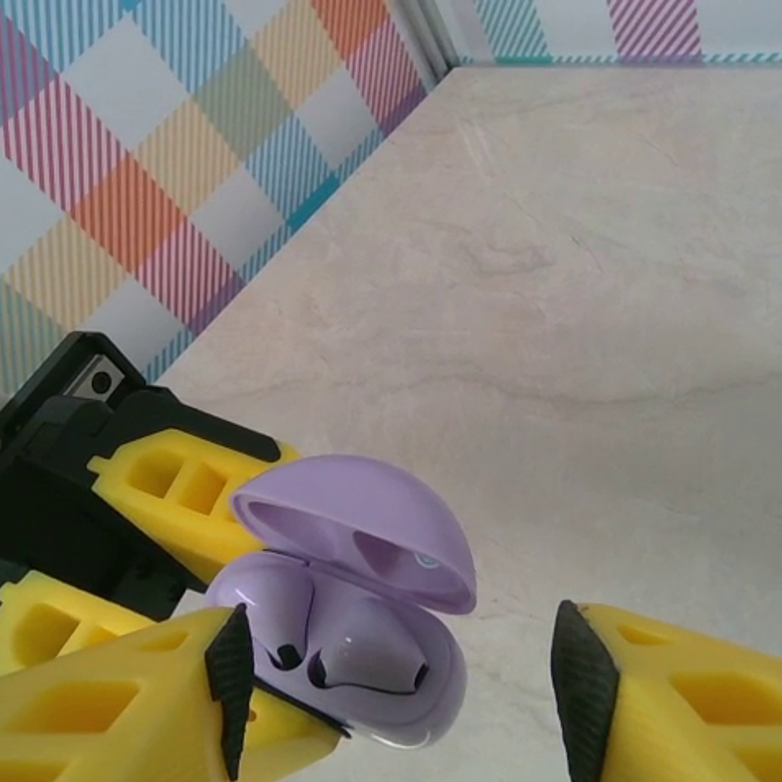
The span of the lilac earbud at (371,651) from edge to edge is 16 millimeters.
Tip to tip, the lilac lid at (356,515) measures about 39 millimeters.
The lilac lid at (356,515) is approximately 21 millimeters in width.
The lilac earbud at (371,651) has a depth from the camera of 102 millimeters.
